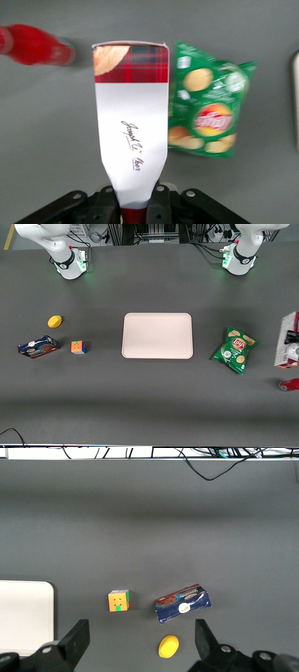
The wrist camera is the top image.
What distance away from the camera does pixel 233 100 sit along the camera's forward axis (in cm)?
30.7

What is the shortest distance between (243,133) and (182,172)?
157mm

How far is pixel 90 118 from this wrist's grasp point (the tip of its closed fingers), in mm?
226

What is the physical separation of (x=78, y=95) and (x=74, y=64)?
5.9cm

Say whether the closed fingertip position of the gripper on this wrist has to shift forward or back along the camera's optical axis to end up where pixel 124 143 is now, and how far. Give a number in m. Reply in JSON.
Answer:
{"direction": "back", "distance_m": 0.062}

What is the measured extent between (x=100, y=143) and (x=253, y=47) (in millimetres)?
363

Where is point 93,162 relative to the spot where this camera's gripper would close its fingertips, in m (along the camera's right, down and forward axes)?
(-0.110, 0.050, 0.219)

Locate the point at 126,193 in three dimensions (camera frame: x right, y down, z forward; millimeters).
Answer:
(-14, 46, 106)

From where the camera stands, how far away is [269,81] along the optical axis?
0.367 meters

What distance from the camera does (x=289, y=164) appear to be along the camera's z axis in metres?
0.419

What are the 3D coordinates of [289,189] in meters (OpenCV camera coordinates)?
(0.335, 0.182, 0.436)

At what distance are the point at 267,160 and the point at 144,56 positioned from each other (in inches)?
17.32

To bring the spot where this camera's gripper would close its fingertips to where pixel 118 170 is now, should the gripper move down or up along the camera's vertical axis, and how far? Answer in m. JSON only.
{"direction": "up", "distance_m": 0.020}

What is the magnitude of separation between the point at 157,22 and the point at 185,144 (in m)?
0.228

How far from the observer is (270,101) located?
0.377 m

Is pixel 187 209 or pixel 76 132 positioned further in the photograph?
pixel 76 132

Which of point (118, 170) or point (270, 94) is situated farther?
point (270, 94)

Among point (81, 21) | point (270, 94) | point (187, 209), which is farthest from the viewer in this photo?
point (270, 94)

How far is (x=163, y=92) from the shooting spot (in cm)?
9.8

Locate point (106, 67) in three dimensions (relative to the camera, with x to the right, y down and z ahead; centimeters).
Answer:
(-2.3, -2.4, 9.3)

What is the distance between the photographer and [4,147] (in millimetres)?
359

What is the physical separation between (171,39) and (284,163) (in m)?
0.381

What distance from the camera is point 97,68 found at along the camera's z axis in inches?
3.71

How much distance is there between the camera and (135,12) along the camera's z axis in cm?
32.0

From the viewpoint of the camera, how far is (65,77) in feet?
1.101

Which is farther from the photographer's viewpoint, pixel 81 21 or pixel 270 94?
pixel 270 94

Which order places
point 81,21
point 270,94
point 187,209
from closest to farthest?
point 187,209 → point 81,21 → point 270,94
